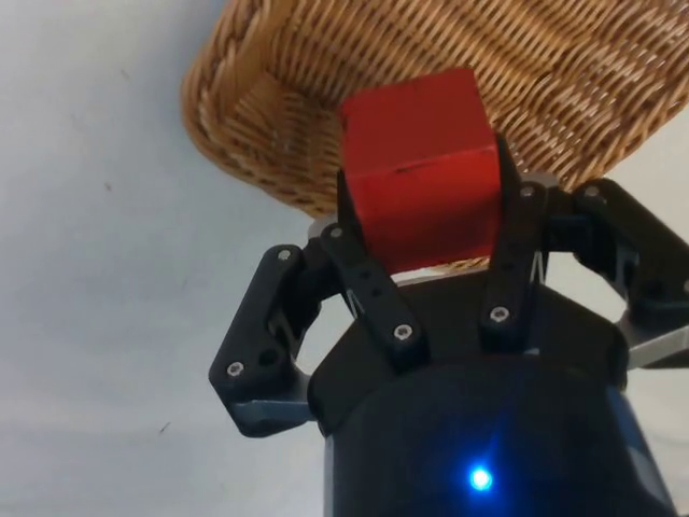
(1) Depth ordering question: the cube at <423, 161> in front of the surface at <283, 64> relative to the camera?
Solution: yes
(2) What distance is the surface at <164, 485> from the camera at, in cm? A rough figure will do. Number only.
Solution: 60
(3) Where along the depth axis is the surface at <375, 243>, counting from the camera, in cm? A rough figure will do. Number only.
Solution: 19
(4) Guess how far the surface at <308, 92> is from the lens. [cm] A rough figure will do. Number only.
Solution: 32
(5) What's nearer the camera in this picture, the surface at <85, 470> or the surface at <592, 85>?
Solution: surface at <592, 85>
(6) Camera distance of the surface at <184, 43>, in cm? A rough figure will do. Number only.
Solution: 31
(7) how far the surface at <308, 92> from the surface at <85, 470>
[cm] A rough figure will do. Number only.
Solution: 41
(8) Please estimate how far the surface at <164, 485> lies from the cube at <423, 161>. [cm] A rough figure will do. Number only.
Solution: 52
